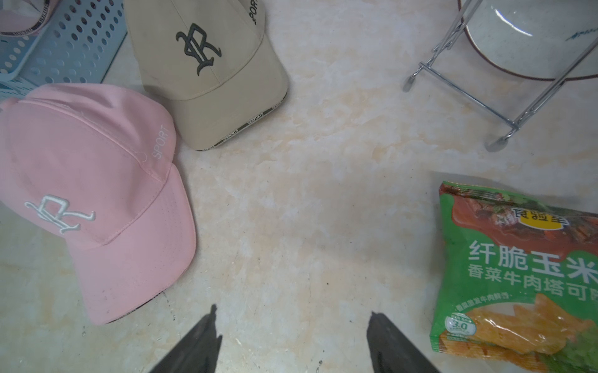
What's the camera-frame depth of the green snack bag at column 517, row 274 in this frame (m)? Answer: 0.155
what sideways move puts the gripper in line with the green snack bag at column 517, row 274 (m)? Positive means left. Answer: -0.165
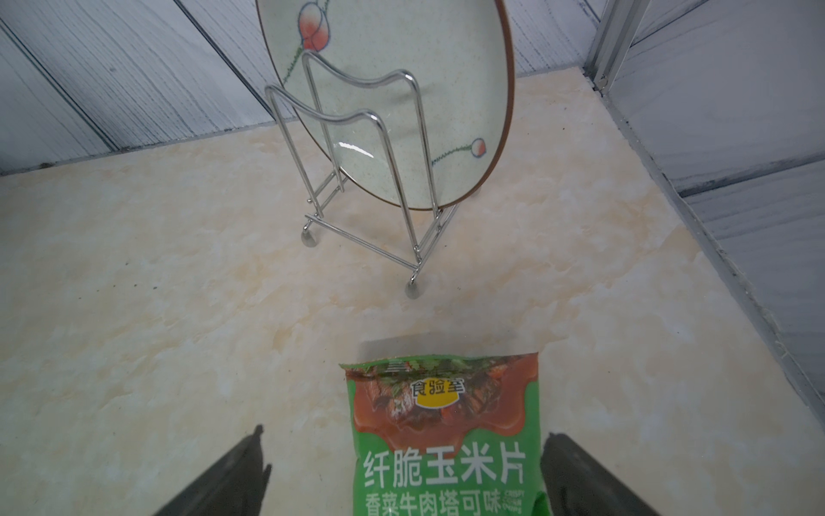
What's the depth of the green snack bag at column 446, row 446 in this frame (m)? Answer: 0.151
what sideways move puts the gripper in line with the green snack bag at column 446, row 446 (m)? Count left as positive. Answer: -0.020
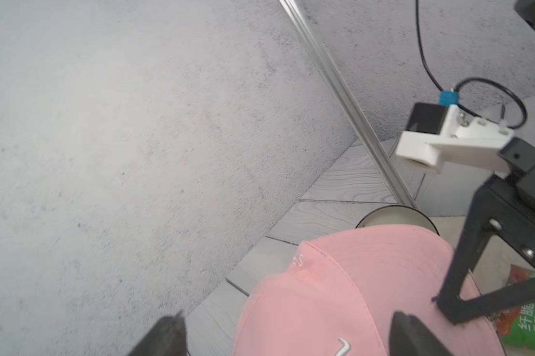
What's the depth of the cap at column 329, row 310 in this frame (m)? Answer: 0.199
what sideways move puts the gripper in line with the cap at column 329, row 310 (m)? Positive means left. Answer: -0.032
